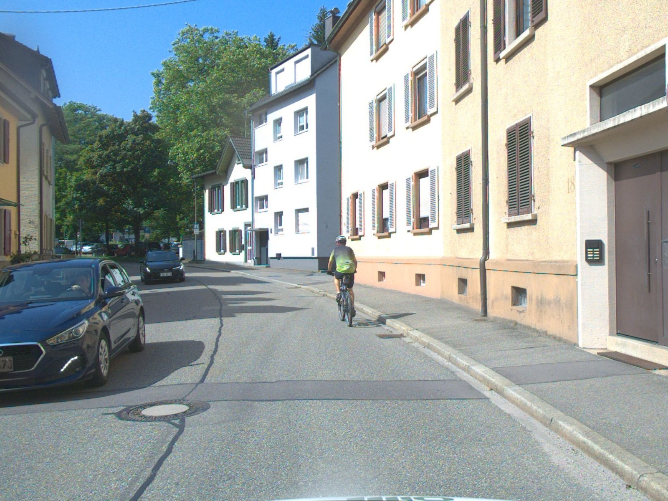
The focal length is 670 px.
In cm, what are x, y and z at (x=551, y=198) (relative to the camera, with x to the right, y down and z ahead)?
(336, -76, 1026)

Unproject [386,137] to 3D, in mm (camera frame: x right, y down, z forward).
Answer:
(1666, -3397, 21231)

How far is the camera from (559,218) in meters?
9.93

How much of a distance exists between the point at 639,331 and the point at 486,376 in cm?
217

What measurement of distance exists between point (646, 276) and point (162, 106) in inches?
2322

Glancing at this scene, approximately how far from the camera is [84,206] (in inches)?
2570

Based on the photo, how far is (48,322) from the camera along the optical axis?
7703 mm

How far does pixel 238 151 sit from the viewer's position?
154 ft

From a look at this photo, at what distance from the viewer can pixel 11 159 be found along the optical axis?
2223cm

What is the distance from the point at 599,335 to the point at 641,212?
1680 mm

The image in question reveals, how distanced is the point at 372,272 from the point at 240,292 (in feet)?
14.9

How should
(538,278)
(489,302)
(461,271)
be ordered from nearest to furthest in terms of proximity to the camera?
(538,278) → (489,302) → (461,271)

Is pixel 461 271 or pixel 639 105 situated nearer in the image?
pixel 639 105

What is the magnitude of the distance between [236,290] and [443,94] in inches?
434

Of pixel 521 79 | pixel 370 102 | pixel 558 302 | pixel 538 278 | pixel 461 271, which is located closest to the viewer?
pixel 558 302

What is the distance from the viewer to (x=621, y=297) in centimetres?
881

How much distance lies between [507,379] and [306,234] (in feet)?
106

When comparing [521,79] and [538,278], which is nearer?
[538,278]

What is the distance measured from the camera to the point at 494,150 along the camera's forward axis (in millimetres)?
12860

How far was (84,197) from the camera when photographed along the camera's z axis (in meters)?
72.1

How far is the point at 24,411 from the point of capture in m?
7.02

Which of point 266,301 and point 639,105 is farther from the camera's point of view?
point 266,301

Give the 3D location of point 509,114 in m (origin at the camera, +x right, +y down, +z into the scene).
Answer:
(3.16, -2.34, 12.03)
